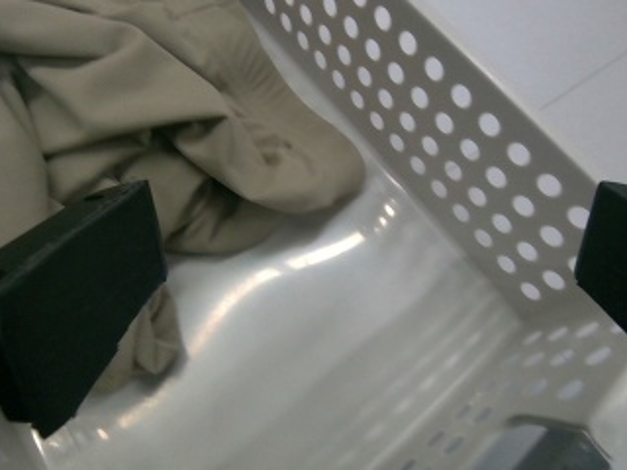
Along the depth axis, the spot at x=369, y=200 lies beyond the spot at x=200, y=100 by 2 inches.
From the spot at x=153, y=435 to the crumpled beige cloth at x=120, y=108 it is 5 inches.
The camera is separated from the crumpled beige cloth at x=120, y=108 by 6 inches.
Of the spot at x=445, y=49 and the spot at x=296, y=380, the one in front from the camera's view is the spot at x=445, y=49.
Going straight from the spot at x=445, y=49 to the spot at x=69, y=132 covers 5 inches.
The spot at x=153, y=435 is at a depth of 6 inches.
From the viewpoint of this photo, the spot at x=69, y=132 is 6 inches away.
